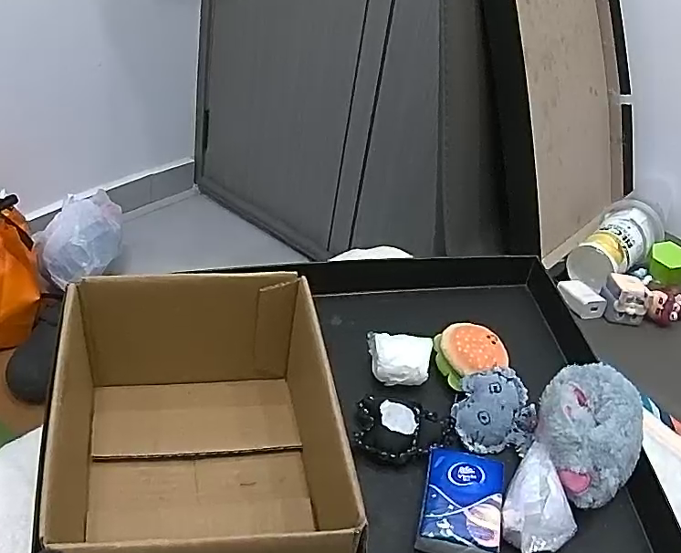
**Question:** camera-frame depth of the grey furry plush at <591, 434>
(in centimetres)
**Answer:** 41.1 centimetres

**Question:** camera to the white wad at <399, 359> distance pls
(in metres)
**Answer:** 0.487 metres

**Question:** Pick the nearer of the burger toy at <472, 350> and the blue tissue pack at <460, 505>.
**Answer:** The blue tissue pack

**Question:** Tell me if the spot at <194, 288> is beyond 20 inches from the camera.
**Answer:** No

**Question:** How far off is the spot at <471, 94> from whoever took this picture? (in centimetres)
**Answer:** 65.6 centimetres

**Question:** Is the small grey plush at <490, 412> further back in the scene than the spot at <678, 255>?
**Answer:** No

